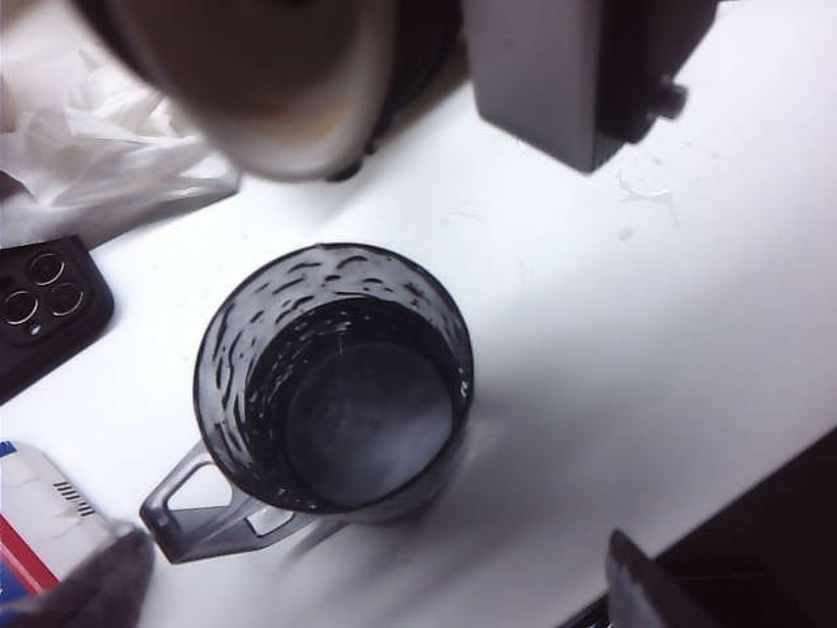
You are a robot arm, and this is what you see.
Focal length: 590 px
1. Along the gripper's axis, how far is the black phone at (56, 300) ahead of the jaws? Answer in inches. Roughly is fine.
7 inches.
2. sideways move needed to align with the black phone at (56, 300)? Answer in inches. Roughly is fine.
Left 6 inches.
